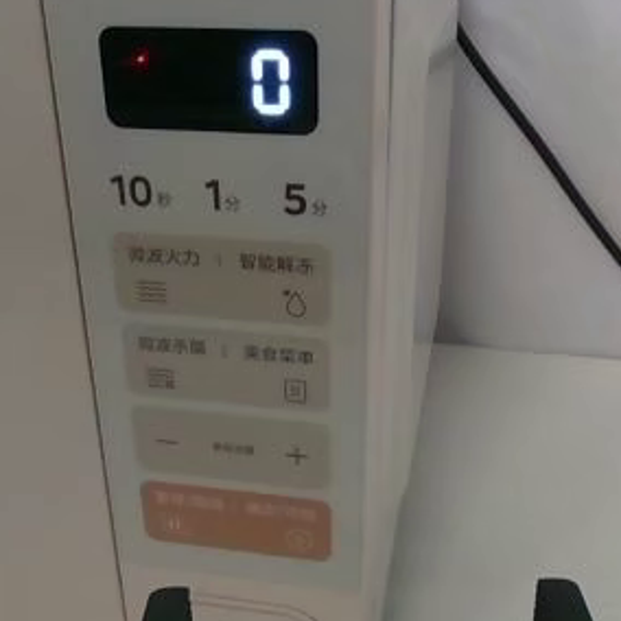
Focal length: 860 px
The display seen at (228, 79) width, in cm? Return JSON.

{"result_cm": 2}

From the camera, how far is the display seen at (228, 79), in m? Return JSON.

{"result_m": 0.20}

